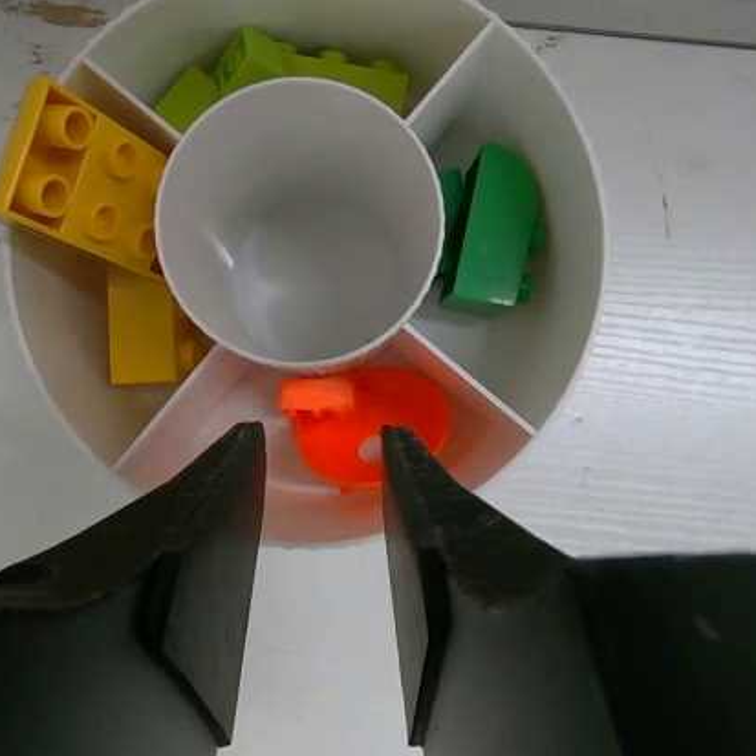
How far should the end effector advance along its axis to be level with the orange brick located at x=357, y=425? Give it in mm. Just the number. 38
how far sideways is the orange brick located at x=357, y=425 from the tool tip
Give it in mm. right: 10
